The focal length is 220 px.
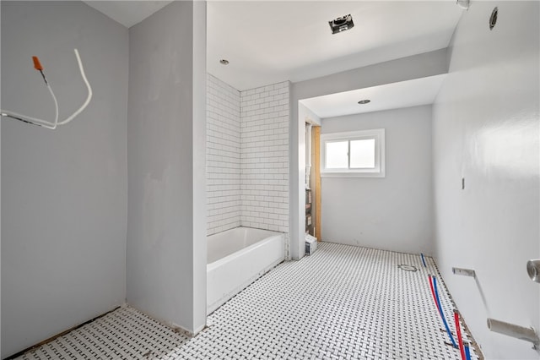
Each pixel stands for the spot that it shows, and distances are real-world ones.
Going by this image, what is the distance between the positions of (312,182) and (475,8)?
9.64ft

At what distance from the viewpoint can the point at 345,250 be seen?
11.7ft

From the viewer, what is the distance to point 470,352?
1.45 meters

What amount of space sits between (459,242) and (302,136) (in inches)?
82.6

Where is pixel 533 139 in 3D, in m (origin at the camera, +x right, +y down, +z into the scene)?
(1.02, -0.16, 0.86)

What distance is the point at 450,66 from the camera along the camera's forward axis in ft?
6.80

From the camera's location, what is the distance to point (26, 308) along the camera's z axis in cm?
145

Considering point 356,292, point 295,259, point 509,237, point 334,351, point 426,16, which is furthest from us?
point 295,259

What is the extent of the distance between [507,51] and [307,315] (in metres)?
2.06

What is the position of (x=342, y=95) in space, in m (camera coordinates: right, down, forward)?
(0.92, -1.09, 2.87)

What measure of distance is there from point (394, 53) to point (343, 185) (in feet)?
6.75

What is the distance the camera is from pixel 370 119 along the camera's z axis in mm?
3625

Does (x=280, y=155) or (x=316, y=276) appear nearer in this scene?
(x=316, y=276)

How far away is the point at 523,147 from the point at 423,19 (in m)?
1.54

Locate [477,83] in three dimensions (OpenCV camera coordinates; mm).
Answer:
(1296, -602, 1396)

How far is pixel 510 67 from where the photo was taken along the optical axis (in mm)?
1018

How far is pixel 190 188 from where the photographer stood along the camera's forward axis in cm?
163

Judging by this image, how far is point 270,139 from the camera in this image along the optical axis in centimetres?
322

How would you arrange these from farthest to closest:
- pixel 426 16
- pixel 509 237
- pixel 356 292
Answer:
pixel 356 292
pixel 426 16
pixel 509 237

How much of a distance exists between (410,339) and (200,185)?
6.11 ft

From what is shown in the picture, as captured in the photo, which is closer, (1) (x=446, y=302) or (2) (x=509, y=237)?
(2) (x=509, y=237)

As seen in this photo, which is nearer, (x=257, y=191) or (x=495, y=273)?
(x=495, y=273)

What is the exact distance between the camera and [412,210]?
335 centimetres
